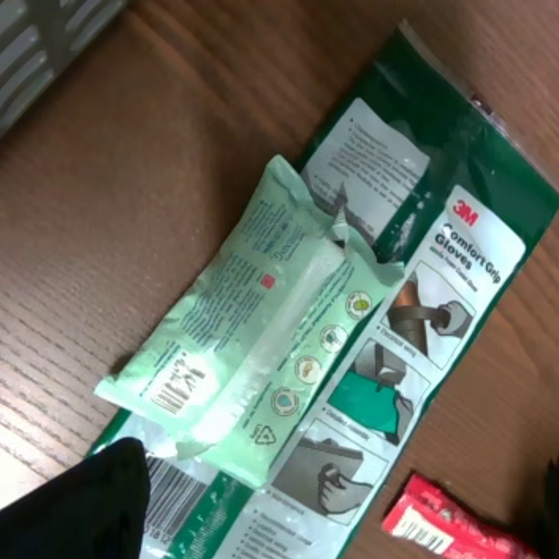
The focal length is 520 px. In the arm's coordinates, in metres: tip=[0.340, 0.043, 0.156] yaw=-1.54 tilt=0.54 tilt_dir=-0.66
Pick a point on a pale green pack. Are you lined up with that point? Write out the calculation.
Pale green pack: pixel (220, 377)
Where the gripper would land: (232, 351)
Error right in the picture: about -0.004 m
Error up in the picture: about -0.011 m
Picture right, in the arm's axes = (cos(yaw), sin(yaw)) = (cos(-1.54), sin(-1.54)) = (0.031, -1.000)
Picture up, in the arm's axes = (-sin(yaw), cos(yaw)) = (1.000, 0.031)
Move = error right * picture right + error up * picture up = -0.004 * (0.031, -1.000) + (-0.011) * (1.000, 0.031) = (-0.011, 0.004) m
Goal = tip + move = (0.340, 0.043) + (-0.011, 0.004) = (0.329, 0.047) m
Distance to move = sqrt((-0.011)^2 + 0.004^2) = 0.012 m
Lined up (within 0.02 m)? 0.012 < 0.02, so yes
